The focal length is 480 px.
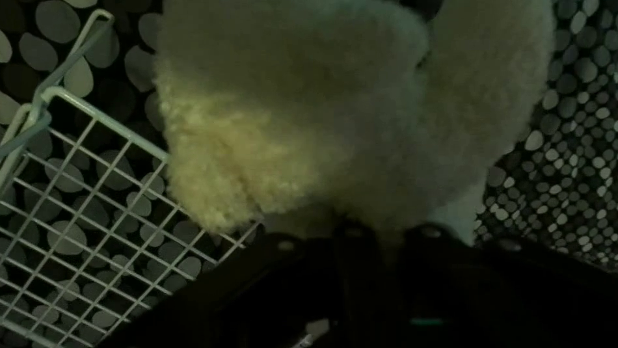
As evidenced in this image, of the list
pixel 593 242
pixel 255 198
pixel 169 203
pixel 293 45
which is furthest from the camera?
pixel 593 242

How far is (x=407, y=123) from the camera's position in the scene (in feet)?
0.412

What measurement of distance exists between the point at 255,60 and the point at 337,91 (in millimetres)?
22

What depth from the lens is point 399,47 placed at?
116 millimetres

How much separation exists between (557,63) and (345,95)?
0.448m

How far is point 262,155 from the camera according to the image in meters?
0.127

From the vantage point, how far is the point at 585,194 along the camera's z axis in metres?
0.562

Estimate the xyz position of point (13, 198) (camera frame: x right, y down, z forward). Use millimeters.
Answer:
(-341, 29, 529)

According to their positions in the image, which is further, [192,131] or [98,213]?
[98,213]

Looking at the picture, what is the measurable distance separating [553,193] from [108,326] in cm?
57.9

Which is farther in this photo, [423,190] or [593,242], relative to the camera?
[593,242]

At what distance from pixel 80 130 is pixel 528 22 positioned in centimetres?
46.9

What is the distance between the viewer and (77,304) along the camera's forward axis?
608 millimetres

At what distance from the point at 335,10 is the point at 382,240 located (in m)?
0.063

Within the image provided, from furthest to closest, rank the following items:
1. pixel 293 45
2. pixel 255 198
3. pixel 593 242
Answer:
pixel 593 242 → pixel 255 198 → pixel 293 45

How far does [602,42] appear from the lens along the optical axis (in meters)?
0.504

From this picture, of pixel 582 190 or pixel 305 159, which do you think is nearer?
pixel 305 159

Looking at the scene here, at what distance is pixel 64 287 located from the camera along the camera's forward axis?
0.556 m

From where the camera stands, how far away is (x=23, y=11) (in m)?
0.420

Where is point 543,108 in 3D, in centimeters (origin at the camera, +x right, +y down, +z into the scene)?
(24.0, -6.7, 50.8)

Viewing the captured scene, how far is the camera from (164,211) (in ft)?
1.772

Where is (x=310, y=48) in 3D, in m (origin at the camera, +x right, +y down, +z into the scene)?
(0.000, -0.030, 0.114)

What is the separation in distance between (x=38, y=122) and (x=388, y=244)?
9.68 inches
